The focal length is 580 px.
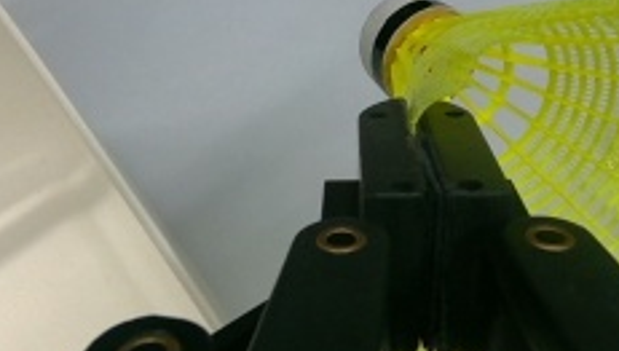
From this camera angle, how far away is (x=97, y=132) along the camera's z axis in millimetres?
295

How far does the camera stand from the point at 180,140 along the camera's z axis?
0.961 ft

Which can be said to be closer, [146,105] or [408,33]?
[408,33]

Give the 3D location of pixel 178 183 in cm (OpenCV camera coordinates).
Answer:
(-6.2, 0.4, 28.5)

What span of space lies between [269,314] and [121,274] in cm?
21.6

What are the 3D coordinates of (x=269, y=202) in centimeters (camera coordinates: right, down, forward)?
(-1.8, 1.3, 28.0)

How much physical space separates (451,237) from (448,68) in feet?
0.15

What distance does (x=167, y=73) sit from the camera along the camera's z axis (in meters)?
0.31

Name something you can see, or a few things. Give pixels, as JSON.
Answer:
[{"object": "shuttlecock", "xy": [590, 119]}]

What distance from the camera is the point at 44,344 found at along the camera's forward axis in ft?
0.84

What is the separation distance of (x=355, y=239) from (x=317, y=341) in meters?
0.02

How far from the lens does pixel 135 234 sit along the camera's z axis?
271 mm

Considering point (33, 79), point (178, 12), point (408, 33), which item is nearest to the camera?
point (408, 33)

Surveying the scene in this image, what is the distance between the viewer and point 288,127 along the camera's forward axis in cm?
29.4

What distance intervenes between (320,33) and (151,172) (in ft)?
0.37

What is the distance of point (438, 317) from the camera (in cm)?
8.8

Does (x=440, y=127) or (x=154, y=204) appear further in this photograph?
(x=154, y=204)

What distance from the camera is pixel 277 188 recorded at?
0.927 feet
